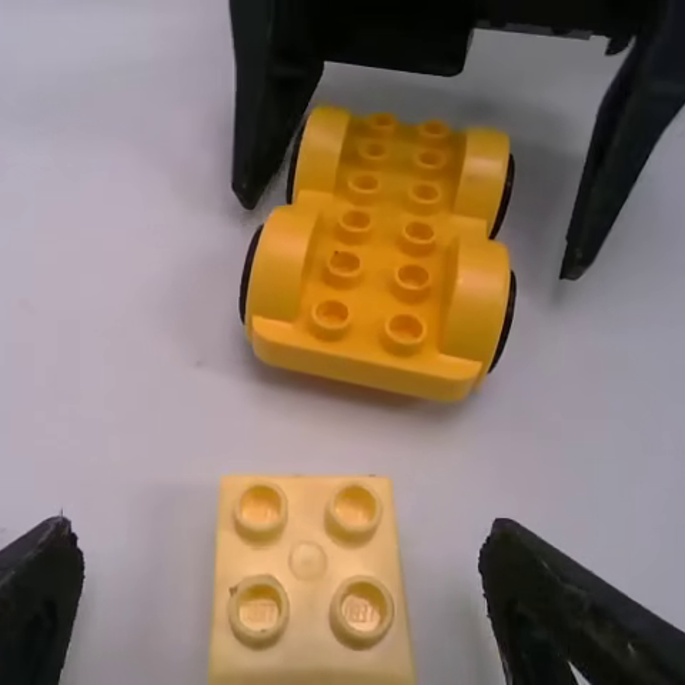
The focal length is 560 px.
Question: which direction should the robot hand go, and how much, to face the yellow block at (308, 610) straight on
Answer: Right 5 millimetres / down 3 millimetres

